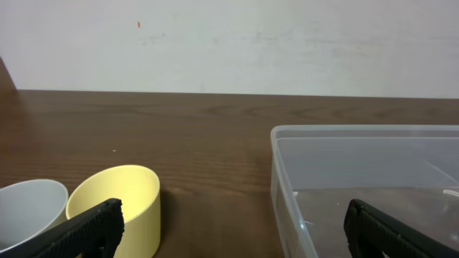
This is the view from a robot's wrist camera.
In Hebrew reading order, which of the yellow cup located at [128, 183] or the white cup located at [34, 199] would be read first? the yellow cup
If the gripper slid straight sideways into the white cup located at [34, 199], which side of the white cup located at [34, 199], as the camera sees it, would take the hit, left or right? right
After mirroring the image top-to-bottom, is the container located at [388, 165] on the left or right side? right
